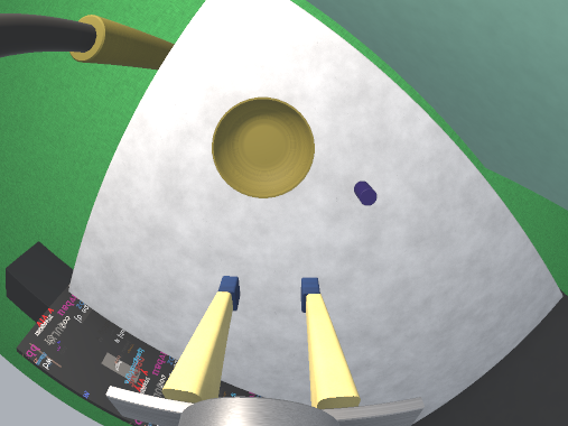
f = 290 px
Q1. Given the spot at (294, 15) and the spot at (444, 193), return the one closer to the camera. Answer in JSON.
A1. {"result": "spot at (294, 15)"}

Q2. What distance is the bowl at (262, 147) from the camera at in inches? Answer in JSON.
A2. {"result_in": 19}

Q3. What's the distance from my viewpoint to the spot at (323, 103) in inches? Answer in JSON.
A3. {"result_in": 18}

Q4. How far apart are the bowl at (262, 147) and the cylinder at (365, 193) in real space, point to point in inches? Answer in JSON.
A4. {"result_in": 7}

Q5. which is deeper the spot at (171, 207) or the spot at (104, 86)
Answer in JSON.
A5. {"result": "spot at (104, 86)"}

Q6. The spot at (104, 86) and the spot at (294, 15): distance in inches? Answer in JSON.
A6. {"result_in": 51}

